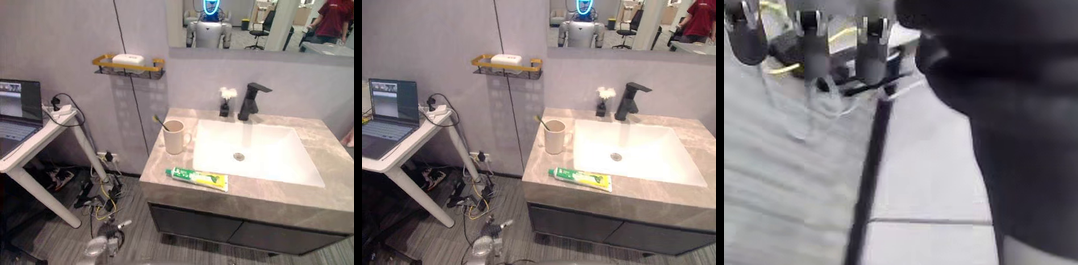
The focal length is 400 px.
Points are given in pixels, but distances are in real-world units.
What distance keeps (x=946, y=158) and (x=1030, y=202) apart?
74.4 cm

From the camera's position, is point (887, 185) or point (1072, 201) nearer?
point (1072, 201)

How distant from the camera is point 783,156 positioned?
0.774 meters

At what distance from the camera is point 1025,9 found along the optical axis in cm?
5.0

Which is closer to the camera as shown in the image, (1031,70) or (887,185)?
(1031,70)

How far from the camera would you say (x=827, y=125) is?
864 mm

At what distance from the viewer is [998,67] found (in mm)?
59

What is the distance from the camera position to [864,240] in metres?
0.861

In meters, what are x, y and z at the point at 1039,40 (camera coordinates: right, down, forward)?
(0.017, -0.012, 0.051)

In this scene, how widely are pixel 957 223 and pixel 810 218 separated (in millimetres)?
294

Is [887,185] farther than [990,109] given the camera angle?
Yes

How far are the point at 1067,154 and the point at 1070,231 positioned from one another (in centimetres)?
1.2

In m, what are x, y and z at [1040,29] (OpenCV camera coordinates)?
(0.017, -0.013, 0.050)

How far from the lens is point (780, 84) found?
2.560ft

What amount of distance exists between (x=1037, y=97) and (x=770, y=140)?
748mm

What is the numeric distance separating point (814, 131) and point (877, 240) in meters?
0.263

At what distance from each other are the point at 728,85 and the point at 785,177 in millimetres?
208

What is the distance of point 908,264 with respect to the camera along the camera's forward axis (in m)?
0.769

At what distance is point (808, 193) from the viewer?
814 millimetres

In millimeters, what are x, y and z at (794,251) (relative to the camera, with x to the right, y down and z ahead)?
(-209, 233, 775)

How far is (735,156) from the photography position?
0.693m
